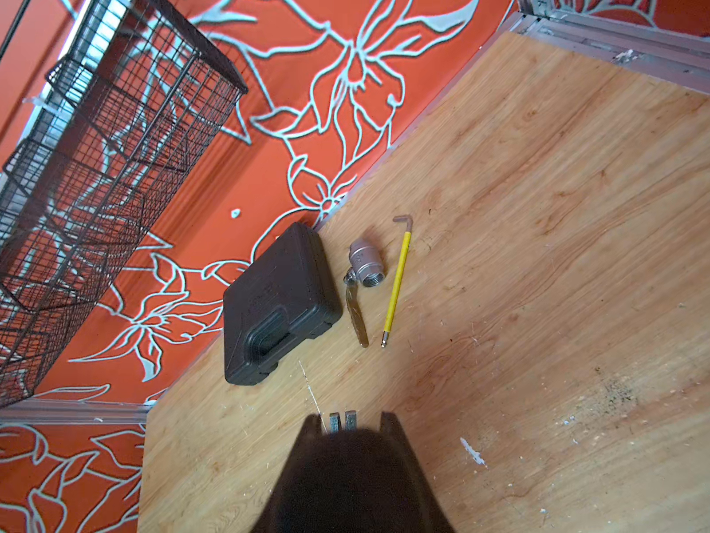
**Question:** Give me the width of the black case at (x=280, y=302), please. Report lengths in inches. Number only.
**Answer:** 9.6

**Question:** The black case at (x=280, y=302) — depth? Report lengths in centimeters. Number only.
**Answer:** 48.8

